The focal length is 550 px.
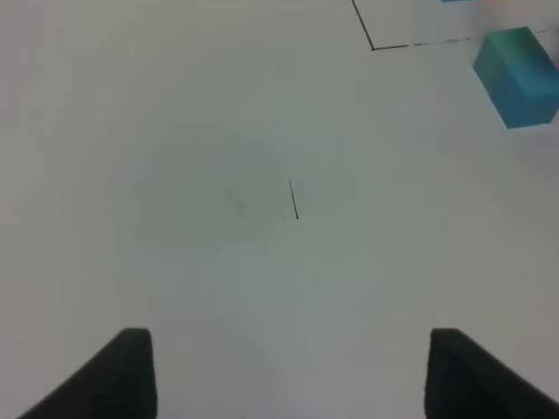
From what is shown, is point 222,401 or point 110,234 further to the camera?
point 110,234

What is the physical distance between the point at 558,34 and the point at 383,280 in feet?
1.01

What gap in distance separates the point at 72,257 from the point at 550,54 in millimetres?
432

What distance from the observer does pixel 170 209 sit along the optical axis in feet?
1.30

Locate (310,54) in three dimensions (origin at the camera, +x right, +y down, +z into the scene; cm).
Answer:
(2.7, -13.7, 48.8)

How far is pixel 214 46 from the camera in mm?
490

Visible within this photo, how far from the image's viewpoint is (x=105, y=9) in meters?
0.51

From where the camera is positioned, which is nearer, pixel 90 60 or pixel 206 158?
pixel 206 158

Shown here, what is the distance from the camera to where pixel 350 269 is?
375mm

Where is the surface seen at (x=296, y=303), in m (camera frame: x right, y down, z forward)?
(0.011, 0.061, 0.360)

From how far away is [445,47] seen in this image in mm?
495

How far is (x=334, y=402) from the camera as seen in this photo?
0.33 meters

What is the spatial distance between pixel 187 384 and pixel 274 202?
0.14 meters

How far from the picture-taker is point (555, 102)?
42.8 centimetres

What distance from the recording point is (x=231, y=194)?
0.41m

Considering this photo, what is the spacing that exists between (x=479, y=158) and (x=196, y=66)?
9.61 inches

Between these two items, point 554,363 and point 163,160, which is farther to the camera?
point 163,160

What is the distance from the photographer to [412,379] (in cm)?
33.5

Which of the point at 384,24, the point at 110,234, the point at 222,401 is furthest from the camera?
the point at 384,24

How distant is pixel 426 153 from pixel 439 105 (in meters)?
0.05

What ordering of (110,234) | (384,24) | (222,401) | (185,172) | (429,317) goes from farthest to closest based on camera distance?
(384,24) → (185,172) → (110,234) → (429,317) → (222,401)

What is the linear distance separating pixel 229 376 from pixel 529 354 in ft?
0.60

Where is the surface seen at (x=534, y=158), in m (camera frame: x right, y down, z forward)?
(0.196, -0.039, 0.429)
